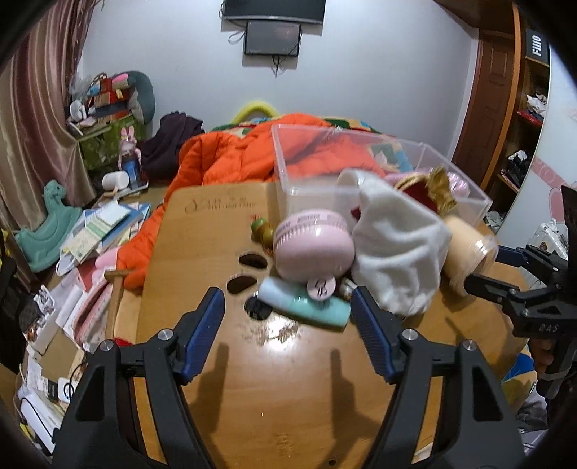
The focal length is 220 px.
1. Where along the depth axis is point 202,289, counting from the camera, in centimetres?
17.0 cm
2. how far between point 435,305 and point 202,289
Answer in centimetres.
21.2 cm
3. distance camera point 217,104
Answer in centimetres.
146.8 cm
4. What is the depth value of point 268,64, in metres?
1.317 m
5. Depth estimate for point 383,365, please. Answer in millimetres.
65 mm
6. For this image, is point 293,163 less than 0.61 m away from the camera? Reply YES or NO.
YES
